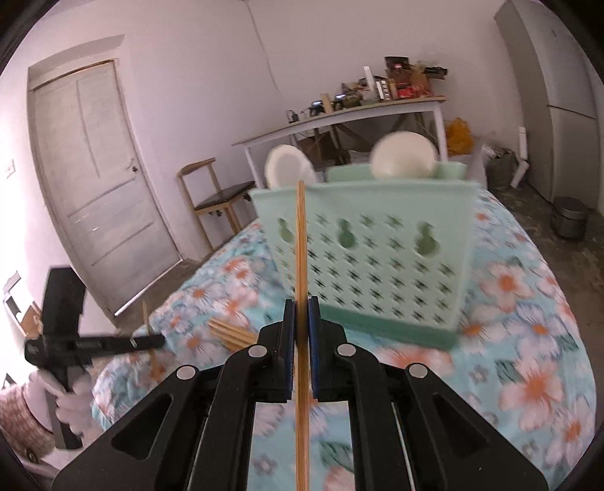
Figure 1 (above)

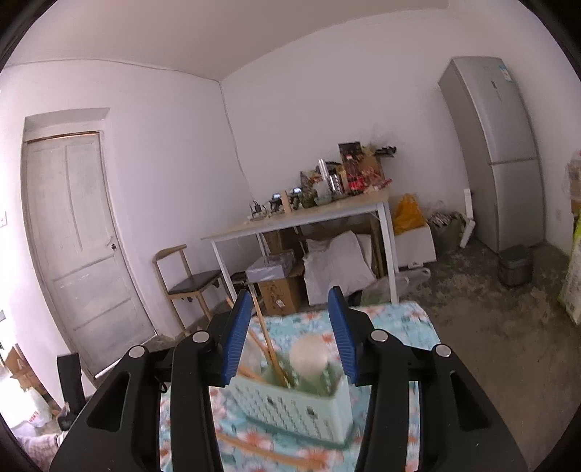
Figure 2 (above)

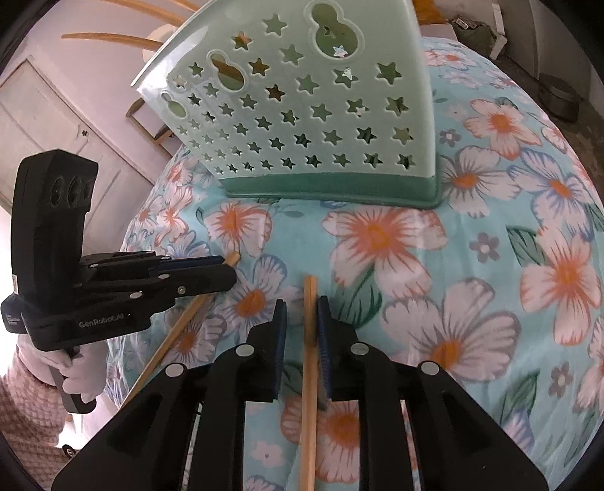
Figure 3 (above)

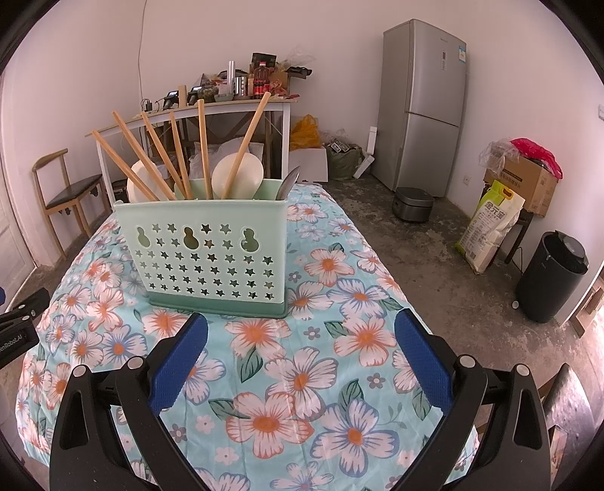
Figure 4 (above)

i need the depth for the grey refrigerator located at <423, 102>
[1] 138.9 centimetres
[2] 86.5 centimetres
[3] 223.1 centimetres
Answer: 1
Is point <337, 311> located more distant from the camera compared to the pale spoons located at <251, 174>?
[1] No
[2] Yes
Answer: 2
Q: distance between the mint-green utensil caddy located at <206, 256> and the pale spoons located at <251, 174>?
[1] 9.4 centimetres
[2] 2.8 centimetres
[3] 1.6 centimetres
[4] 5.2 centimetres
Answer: 1
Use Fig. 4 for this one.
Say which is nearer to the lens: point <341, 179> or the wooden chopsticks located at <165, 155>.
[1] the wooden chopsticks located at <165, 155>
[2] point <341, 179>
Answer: 1
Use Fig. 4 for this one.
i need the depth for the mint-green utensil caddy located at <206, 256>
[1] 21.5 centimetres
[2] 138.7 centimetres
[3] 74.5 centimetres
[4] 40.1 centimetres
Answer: 1
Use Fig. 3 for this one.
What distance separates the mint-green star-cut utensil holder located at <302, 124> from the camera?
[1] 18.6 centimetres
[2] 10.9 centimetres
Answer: 2
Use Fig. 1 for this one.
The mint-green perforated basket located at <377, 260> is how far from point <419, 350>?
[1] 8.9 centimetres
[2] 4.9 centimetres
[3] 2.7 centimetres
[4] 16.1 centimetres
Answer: 1
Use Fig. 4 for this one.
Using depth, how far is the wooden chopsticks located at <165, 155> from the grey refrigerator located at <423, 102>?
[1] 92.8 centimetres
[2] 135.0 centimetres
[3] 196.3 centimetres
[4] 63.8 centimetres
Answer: 3
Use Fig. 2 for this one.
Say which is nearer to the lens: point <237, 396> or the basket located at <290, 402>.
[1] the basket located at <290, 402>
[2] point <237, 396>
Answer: 1
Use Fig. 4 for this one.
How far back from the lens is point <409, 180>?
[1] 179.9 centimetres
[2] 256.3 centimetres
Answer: 1
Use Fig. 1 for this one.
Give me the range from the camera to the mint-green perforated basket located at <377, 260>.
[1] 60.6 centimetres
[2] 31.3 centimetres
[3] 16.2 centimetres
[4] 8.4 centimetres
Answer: 3
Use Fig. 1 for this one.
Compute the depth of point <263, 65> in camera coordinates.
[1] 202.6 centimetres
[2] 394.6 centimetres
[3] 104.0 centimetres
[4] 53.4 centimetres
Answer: 1
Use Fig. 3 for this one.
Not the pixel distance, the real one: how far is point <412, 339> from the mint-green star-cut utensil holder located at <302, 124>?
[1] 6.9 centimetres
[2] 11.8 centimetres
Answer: 2
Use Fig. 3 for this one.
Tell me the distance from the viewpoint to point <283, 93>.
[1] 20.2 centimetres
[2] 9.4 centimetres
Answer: 2
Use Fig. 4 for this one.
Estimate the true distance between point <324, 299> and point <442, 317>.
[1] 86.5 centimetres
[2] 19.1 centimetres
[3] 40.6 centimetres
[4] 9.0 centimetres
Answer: 1
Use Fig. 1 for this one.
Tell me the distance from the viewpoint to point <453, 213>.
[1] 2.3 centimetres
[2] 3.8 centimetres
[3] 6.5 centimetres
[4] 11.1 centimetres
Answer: 4
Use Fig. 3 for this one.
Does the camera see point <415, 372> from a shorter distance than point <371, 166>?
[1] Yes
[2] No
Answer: 1
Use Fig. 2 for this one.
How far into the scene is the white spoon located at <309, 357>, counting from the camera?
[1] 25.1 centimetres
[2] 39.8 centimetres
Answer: 1
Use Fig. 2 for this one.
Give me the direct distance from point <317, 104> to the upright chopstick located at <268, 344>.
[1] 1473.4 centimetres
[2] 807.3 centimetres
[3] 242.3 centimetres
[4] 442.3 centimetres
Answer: 3
